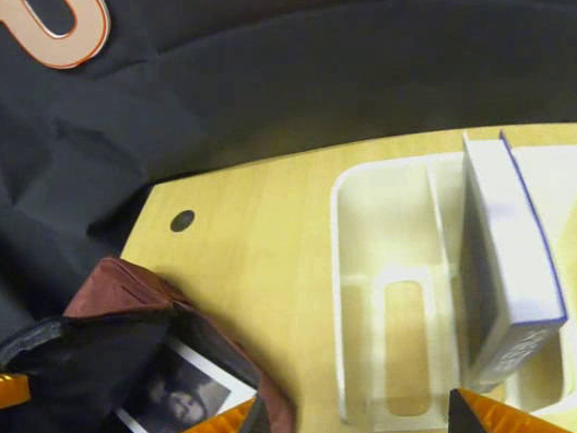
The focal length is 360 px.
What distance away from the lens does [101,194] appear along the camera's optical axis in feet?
2.287

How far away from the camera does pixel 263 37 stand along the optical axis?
0.402 metres

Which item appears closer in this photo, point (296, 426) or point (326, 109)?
point (296, 426)

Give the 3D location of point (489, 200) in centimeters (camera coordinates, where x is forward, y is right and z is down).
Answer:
(16.8, 10.8, -1.2)

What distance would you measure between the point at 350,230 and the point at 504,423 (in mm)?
249

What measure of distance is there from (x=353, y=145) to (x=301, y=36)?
0.868 ft

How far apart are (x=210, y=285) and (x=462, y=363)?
37.7 cm

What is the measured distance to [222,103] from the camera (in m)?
0.526

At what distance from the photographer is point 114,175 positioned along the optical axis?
71.0cm

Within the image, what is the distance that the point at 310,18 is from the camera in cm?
36.4

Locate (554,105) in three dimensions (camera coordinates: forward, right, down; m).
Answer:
(0.410, 0.403, -0.218)

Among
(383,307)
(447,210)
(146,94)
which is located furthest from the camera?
(146,94)

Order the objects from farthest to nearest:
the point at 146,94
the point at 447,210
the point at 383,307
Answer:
the point at 146,94
the point at 383,307
the point at 447,210

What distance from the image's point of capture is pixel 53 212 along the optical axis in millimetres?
649

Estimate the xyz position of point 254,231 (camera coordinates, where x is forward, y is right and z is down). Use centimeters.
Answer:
(56.2, -5.6, 2.6)

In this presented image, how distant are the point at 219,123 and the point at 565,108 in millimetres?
572

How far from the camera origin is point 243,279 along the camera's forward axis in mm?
505

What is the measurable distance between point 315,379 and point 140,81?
551mm

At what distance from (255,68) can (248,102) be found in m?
0.076

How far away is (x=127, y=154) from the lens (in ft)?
2.147

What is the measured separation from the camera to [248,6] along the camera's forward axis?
357mm

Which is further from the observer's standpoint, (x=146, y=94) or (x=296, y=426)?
(x=146, y=94)

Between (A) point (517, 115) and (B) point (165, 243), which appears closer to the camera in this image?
(A) point (517, 115)
